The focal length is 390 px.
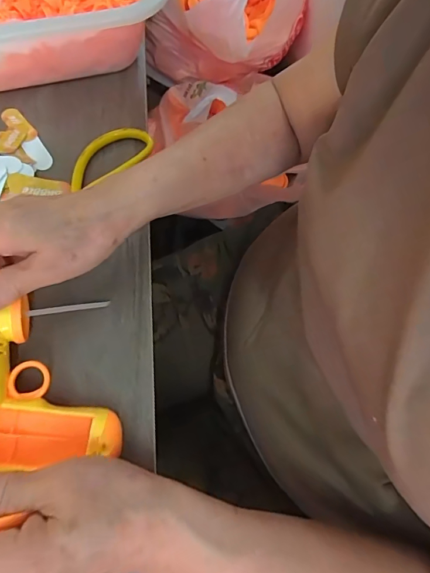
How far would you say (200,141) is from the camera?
0.29 m

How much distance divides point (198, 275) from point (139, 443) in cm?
18.7

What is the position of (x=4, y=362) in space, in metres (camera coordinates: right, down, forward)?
(-0.133, 0.044, 0.254)

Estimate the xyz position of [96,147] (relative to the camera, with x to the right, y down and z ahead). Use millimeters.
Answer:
(-112, -133, 347)

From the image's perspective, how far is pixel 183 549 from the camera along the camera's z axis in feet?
0.74

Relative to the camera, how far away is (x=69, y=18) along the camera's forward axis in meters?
0.28

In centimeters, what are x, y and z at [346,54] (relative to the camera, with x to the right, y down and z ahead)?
(8.6, -15.2, 23.3)

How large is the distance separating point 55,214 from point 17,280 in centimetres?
4.6

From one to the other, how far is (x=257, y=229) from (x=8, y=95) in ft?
0.97

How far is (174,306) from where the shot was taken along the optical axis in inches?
16.37

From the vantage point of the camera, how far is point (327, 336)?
0.825 feet

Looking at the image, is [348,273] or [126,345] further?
[126,345]

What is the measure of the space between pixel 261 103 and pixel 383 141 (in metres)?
0.15

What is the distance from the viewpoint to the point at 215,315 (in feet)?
1.34

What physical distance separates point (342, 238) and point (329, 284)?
3.2 centimetres

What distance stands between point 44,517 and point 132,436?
0.08 meters

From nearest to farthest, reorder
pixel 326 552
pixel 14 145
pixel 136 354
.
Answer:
pixel 326 552, pixel 136 354, pixel 14 145

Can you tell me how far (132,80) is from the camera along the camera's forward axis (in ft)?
1.26

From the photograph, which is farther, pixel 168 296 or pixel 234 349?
pixel 168 296

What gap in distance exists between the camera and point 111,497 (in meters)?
0.22

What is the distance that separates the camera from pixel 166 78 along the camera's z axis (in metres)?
0.68

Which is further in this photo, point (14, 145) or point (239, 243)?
point (239, 243)

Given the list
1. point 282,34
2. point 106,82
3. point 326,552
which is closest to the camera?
point 326,552
